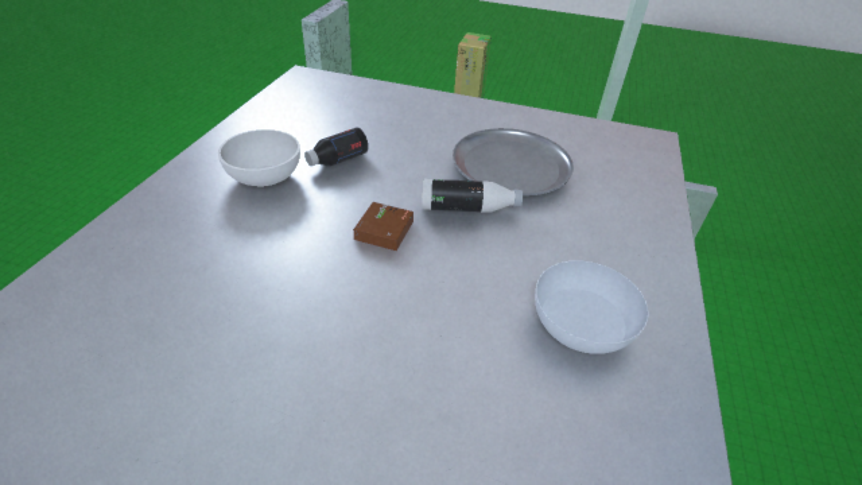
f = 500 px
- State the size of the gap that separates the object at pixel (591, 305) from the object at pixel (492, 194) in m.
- Roughly 0.171 m.
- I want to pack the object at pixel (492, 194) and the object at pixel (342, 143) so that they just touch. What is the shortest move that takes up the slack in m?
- Roughly 0.165 m.
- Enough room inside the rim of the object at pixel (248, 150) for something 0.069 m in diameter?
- Yes.
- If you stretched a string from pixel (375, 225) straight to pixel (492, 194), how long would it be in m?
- Roughly 0.205 m.
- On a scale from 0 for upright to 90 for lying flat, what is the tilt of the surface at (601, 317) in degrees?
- Roughly 90°.
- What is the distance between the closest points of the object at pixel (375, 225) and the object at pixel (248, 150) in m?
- Roughly 0.160 m.
